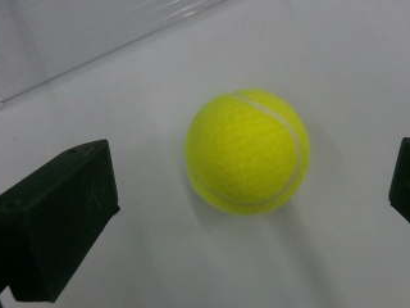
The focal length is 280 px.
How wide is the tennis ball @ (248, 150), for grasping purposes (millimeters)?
Something like 62mm.

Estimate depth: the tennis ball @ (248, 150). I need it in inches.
Looks like 4.9in.

